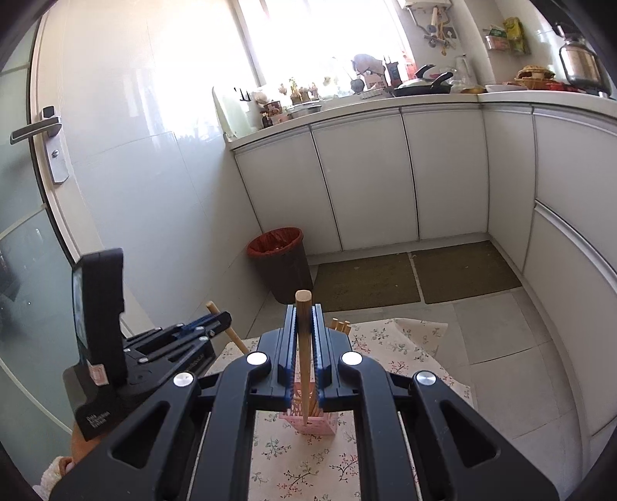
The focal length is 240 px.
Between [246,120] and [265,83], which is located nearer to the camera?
[246,120]

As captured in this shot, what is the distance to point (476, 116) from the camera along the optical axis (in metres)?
0.709

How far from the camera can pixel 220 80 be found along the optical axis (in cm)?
96.5

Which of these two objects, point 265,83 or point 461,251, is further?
point 265,83

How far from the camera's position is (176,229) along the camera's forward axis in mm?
709

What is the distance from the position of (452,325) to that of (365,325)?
1.496 ft

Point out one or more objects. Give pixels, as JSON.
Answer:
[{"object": "pink holder", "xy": [311, 424]}, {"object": "flowered counter", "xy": [309, 470]}]

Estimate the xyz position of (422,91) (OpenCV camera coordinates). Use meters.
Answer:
(0.554, -0.766, 0.818)

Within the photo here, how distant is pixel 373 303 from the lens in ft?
3.187

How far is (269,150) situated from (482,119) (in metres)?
1.018

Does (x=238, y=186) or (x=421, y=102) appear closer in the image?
(x=421, y=102)

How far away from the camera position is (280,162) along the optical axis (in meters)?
1.048

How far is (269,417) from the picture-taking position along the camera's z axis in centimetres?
40.2

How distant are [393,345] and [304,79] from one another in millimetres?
1638

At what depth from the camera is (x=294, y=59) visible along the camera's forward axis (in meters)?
1.250

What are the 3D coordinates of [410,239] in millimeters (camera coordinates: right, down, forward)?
(541, -77, 1124)

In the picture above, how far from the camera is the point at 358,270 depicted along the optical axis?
1.200 meters

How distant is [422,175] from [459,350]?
29.35 inches
